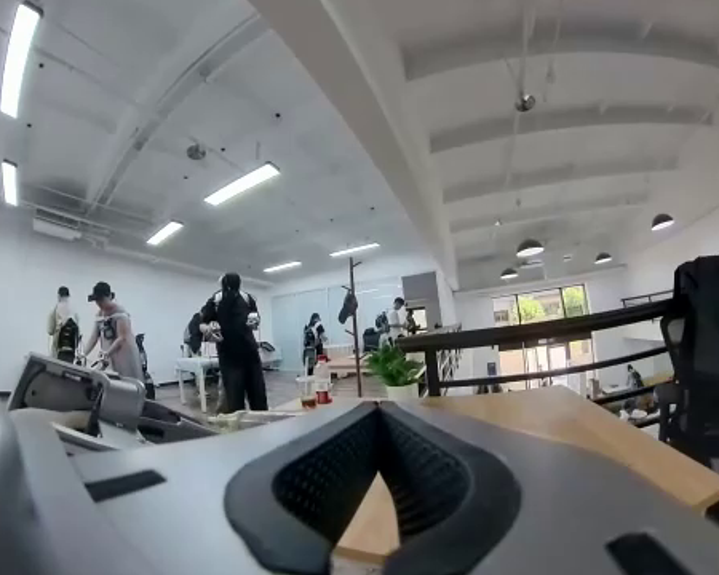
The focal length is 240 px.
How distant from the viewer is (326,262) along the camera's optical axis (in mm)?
6512

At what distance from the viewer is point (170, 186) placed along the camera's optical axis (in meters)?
3.376

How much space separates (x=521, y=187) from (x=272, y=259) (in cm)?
643.4

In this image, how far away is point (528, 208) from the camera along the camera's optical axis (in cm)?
455.4

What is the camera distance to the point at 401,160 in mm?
1395

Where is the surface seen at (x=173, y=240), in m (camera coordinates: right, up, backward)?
(-4.367, 1.083, -4.912)

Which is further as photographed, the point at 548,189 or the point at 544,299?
the point at 544,299

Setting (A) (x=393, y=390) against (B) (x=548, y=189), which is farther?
(B) (x=548, y=189)

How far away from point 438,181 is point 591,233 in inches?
203.40

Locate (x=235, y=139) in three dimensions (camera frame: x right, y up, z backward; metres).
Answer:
(-1.658, 1.932, -2.738)

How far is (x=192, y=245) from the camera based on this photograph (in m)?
5.324

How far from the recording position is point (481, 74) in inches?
75.20

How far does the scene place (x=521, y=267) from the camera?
574.8 centimetres

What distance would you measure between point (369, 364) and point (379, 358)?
0.161 feet

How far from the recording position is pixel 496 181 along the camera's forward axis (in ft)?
12.775

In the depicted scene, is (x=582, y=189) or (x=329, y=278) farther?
(x=329, y=278)

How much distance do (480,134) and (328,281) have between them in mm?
4840
